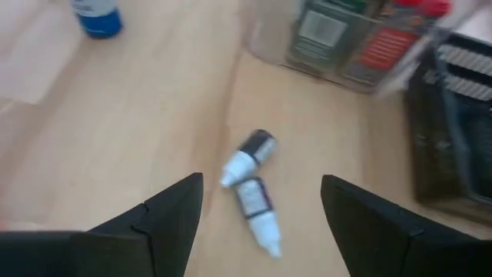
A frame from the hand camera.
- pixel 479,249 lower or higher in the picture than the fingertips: lower
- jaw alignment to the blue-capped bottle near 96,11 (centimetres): left by 13.0, up by 8.2
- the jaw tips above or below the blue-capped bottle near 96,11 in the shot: below
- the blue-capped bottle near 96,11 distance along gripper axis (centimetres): 12.7
